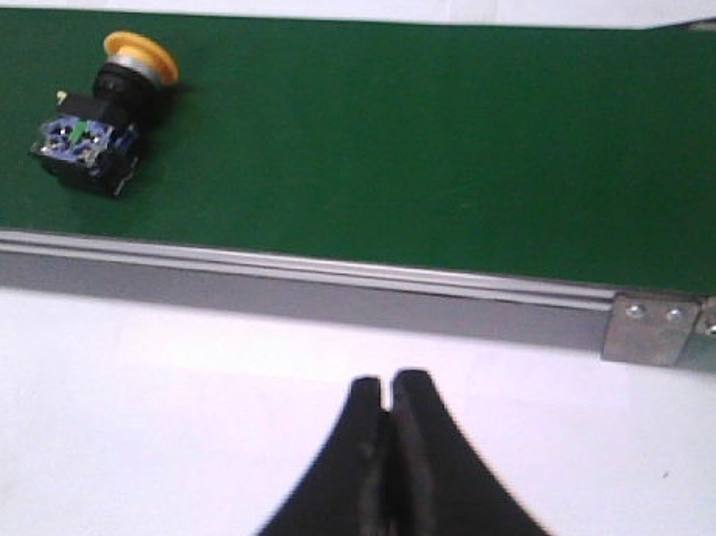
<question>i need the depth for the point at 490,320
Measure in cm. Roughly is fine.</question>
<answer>39 centimetres, roughly.</answer>
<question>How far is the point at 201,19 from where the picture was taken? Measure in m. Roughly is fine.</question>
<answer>Looks like 0.42 metres.</answer>
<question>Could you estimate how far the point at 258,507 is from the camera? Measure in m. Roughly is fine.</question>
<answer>Around 0.36 metres.</answer>
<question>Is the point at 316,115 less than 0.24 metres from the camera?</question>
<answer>No.</answer>
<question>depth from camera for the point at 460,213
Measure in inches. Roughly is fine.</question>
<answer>Around 13 inches.</answer>
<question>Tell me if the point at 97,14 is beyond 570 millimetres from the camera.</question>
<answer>No.</answer>
